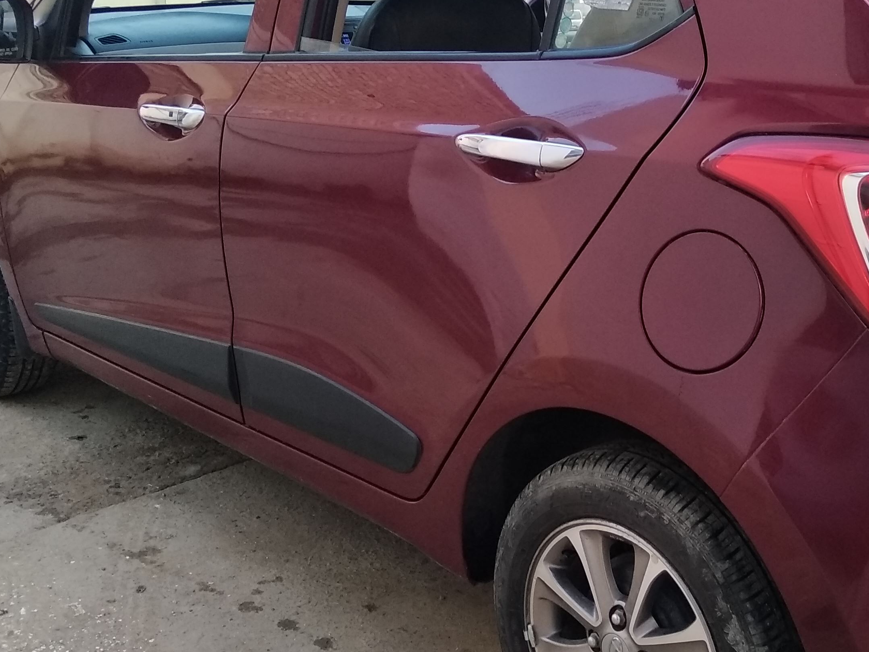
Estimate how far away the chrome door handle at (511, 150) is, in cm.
167.7
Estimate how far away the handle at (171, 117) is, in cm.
237.3
